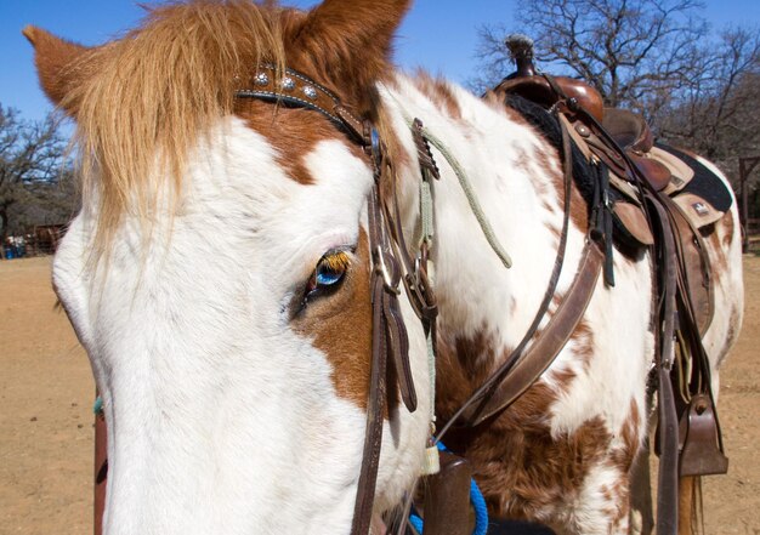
(1) Is the metal buckle at pixel column 385, row 272 more than 60 centimetres from where the picture was taken? Write 1 for yes and 0 for no.
Solution: 1
(2) Depth estimate for the teal rope at pixel column 470, row 198, please. Use cm. Number only.
Solution: 115.3
(3) Say the depth of the spot at pixel column 344, row 240. Use cm. Number only.
Solution: 88.4
(4) Give me the range from the camera to the spot at pixel column 376, row 307. Use cm. Number only.
Solution: 93.2
(5) how far away is the spot at pixel column 100, row 124 from the camera in this shot
Use cm. Number only.
Solution: 90.2
(6) What's the 3D distance the teal rope at pixel column 470, row 198 to the metal buckle at pixel column 385, row 272, in cm? Number only.
Solution: 25.8
